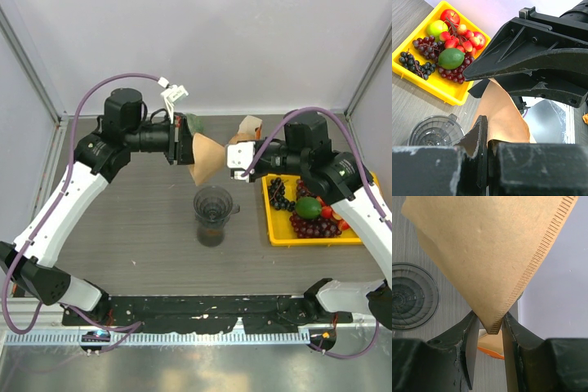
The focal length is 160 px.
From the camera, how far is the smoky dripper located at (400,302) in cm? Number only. 29.3
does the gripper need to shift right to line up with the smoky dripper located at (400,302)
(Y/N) N
